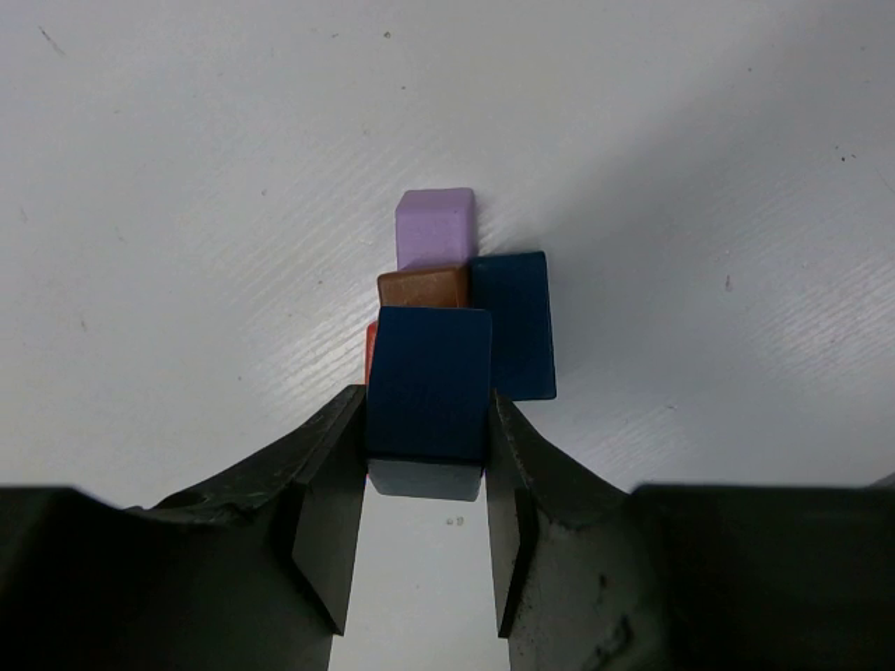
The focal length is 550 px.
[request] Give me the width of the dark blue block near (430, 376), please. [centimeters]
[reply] 2.8
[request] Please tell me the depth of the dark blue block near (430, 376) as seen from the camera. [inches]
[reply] 5.2
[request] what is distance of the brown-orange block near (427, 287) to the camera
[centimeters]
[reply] 19.4
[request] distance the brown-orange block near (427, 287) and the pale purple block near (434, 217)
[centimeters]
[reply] 3.9
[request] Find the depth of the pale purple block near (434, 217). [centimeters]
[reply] 21.9
